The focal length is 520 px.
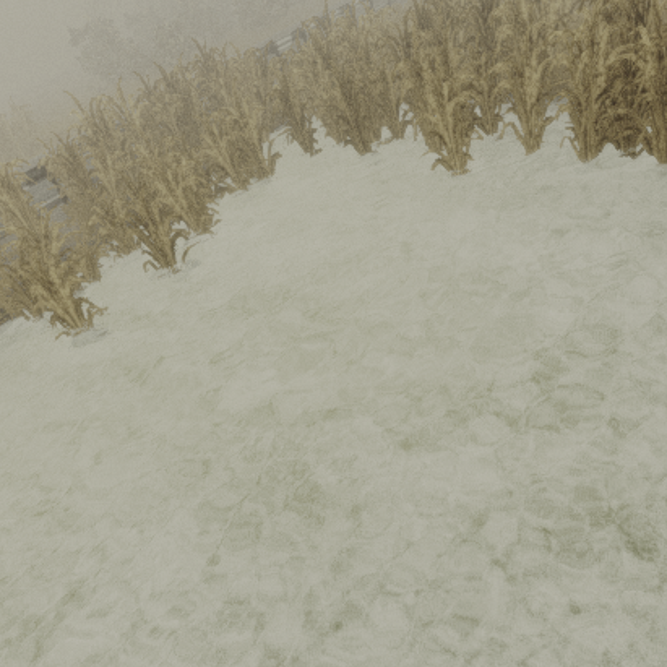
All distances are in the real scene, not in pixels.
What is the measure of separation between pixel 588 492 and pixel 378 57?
37.1 ft

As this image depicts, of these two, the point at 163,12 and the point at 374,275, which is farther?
the point at 163,12

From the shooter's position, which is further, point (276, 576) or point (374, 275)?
point (374, 275)

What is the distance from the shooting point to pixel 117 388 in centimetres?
682

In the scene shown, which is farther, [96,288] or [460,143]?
[96,288]

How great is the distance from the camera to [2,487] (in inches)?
227

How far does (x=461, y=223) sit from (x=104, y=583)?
6.06 m

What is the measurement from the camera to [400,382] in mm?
5350

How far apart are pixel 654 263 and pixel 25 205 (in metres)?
9.42

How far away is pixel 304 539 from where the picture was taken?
13.4 ft

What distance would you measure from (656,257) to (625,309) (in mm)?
845

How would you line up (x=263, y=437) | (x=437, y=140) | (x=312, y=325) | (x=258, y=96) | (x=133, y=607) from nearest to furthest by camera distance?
(x=133, y=607) < (x=263, y=437) < (x=312, y=325) < (x=437, y=140) < (x=258, y=96)

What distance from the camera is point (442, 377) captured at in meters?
5.21

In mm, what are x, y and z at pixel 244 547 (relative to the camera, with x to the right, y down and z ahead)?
(-748, 1807, 4178)

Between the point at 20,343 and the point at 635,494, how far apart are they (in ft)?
28.1

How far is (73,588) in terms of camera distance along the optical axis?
14.2ft

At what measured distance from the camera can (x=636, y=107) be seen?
6594 mm

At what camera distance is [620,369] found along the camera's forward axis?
14.8 ft

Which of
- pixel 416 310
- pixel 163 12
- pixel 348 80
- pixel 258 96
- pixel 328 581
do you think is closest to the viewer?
pixel 328 581

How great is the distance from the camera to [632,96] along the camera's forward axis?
21.3 ft

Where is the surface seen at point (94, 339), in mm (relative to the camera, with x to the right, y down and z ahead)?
(-3396, 132, 7408)

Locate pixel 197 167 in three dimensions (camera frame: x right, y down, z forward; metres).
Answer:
(-2.59, -3.07, 10.25)
